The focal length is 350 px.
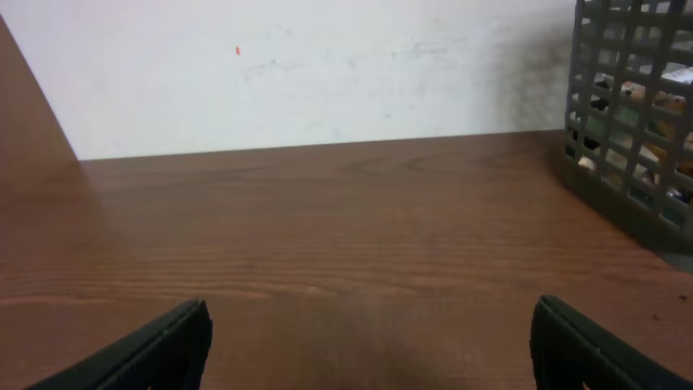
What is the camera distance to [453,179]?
1.582 feet

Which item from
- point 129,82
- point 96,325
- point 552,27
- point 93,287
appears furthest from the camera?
point 129,82

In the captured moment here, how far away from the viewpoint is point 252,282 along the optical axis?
0.345 metres

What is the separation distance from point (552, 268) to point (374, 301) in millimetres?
171

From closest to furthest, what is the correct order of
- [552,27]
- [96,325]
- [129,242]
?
[96,325], [129,242], [552,27]

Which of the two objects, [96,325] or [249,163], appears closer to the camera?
[96,325]

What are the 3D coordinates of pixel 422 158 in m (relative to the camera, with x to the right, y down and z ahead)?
(0.114, -0.056, 0.542)

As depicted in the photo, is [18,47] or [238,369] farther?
[18,47]

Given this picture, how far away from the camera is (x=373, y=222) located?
1.356ft

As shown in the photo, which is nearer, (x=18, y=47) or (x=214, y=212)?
(x=214, y=212)

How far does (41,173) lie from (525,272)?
2.435 ft

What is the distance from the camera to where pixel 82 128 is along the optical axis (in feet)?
2.055

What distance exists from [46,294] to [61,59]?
41.6cm

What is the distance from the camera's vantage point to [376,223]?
0.411m

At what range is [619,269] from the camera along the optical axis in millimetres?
319

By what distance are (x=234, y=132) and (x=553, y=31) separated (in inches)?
21.08

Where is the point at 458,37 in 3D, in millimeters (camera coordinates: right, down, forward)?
(166, -239, 530)

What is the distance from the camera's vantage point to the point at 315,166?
1.806ft

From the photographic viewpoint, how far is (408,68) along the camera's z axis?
555 mm

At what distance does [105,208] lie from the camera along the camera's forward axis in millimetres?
496

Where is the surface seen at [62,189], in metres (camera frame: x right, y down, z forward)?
(-0.462, -0.010, 0.560)

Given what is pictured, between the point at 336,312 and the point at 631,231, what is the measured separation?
30.9 centimetres

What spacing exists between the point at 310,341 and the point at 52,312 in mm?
257
